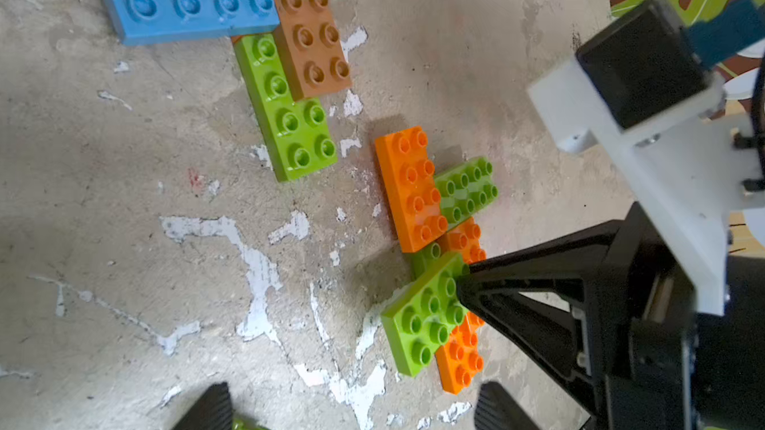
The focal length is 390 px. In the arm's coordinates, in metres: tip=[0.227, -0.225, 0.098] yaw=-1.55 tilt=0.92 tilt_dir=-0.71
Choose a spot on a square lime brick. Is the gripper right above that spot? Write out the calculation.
Square lime brick: pixel (293, 123)
Where the gripper would land: (220, 346)
Offset right in the picture: about 0.023 m
Offset up in the picture: about 0.092 m
Picture right, in the arm's axes = (cos(yaw), sin(yaw)) = (cos(-1.55), sin(-1.55)) = (0.021, -1.000)
Picture up, in the arm's axes = (-sin(yaw), cos(yaw)) = (1.000, 0.021)
Move = offset right * picture right + offset up * picture up = 0.023 * (0.021, -1.000) + 0.092 * (1.000, 0.021) = (0.092, -0.021) m
Goal = tip + move = (0.227, -0.225) + (0.092, -0.021) = (0.319, -0.246) m
Length of the move = sqrt(0.092^2 + (-0.021)^2) = 0.094 m
Lined up (within 0.02 m)? 0.094 >= 0.02, so no
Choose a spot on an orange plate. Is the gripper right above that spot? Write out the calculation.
Orange plate: pixel (407, 168)
Where the gripper would land: (220, 346)
Offset right in the picture: about 0.089 m
Offset up in the picture: about 0.079 m
Picture right, in the arm's axes = (cos(yaw), sin(yaw)) = (cos(-1.55), sin(-1.55)) = (0.021, -1.000)
Picture up, in the arm's axes = (-sin(yaw), cos(yaw)) = (1.000, 0.021)
Move = offset right * picture right + offset up * picture up = 0.089 * (0.021, -1.000) + 0.079 * (1.000, 0.021) = (0.081, -0.087) m
Goal = tip + move = (0.227, -0.225) + (0.081, -0.087) = (0.308, -0.312) m
Length of the move = sqrt(0.081^2 + (-0.087)^2) = 0.119 m
Lined up (within 0.02 m)? 0.119 >= 0.02, so no
